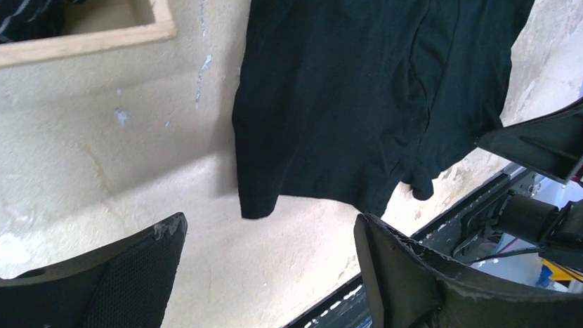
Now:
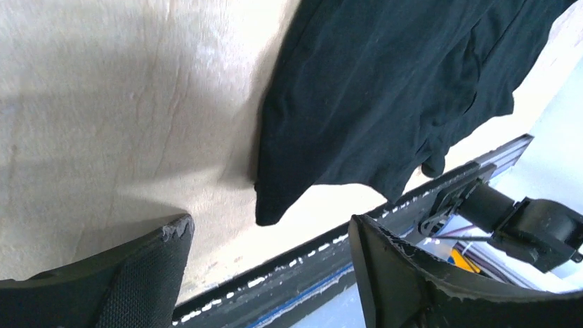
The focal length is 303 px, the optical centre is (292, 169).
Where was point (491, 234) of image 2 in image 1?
[538, 244]
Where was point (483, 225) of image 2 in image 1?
[525, 236]
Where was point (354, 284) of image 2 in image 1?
hidden
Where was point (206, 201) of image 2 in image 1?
[206, 305]
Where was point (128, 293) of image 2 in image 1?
on the gripper
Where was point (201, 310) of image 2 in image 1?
out of view
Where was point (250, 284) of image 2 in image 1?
out of view
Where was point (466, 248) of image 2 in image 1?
hidden
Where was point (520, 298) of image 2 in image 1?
on the gripper
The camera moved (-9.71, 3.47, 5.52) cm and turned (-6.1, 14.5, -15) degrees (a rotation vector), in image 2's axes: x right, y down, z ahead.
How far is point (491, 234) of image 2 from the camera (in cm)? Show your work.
Match in image 1: (538, 244)
Lens distortion: small
Without the rotation = (538, 244) rotated by (6.1, -14.5, 15) degrees = (409, 245)
Parallax in x = 409 - 491 = -82 px
Pixels from centre = 409 - 292 = 117 px
Depth = (focal length * move right - pixels from centre * move ahead) / parallax = (303 * (-9.71) - 117 * 5.52) / (-82) = (-2942.13 - 645.84) / (-82) = -3587.97 / (-82) = 43.8 cm
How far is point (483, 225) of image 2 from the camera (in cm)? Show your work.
Match in image 1: (525, 236)
Lens distortion: small
Without the rotation = (525, 236) rotated by (6.1, -14.5, 15) degrees = (401, 236)
Parallax in x = 401 - 483 = -82 px
Pixels from centre = 401 - 292 = 109 px
Depth = (focal length * move right - pixels from centre * move ahead) / parallax = (303 * (-9.71) - 109 * 5.52) / (-82) = (-2942.13 - 601.68) / (-82) = -3543.81 / (-82) = 43.2 cm
